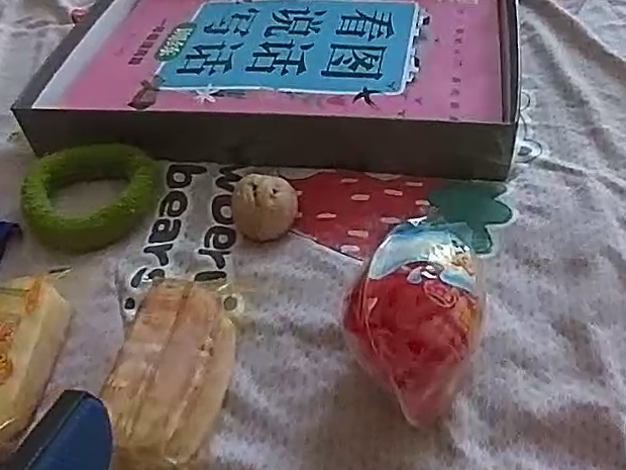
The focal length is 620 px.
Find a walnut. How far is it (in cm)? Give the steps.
Pixel: (265, 204)
Opposite edges: (265, 174), (265, 243)
Span in the image = 243 − 174 = 69 px
Real span ≈ 3.3 cm
Distance from the camera = focal length × real span ÷ span in the image = 620 × 3.3 ÷ 69 = 29.7 cm
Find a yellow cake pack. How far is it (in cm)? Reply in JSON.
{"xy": [7, 361], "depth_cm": 22.1}
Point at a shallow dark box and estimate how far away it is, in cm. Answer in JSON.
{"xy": [267, 142], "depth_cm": 32.6}
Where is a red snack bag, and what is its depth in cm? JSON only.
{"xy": [416, 318], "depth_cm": 19.8}
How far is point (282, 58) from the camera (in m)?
0.396
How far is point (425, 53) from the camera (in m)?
0.392
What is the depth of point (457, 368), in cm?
20.7
